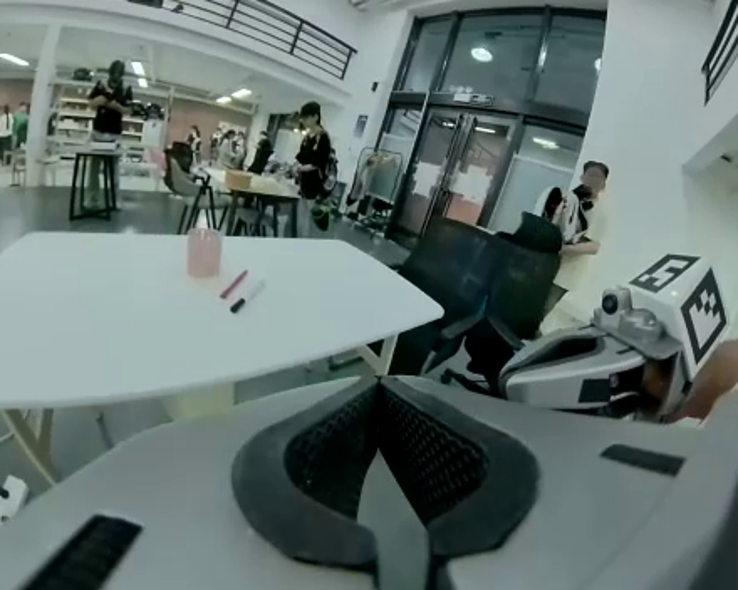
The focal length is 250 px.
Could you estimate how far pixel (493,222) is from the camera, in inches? 129.9 inches from the camera.
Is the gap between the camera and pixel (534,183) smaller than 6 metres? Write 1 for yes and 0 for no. 1
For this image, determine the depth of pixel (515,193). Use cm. The depth is 301.8 centimetres.
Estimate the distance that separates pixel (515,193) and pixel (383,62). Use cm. Close to 359.4 centimetres.
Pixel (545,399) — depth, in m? It's about 0.158 metres away.
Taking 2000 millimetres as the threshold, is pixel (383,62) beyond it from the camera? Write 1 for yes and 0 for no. 1
